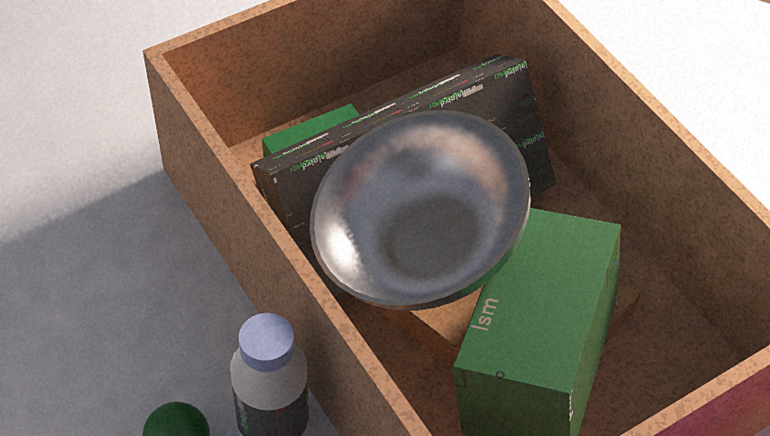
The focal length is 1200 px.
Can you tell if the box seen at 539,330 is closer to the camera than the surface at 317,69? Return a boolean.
True

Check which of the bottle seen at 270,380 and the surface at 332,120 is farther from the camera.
Probably the surface at 332,120.

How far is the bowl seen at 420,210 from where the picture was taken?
74.1 cm or so.

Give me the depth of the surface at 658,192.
Somewhere near 78.2 cm.

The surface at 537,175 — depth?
It's about 82.3 cm away.

